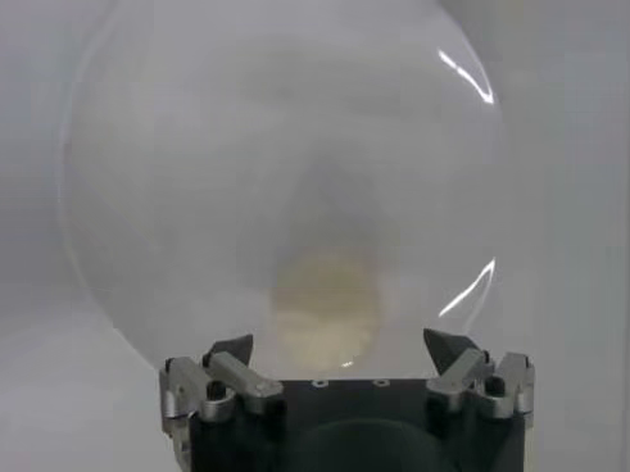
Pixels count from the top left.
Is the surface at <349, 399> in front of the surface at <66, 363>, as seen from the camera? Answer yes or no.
Yes.
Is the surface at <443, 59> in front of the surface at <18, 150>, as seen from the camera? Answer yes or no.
No.
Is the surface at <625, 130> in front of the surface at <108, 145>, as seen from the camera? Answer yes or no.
No.
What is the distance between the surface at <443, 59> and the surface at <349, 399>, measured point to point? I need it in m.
0.262m.
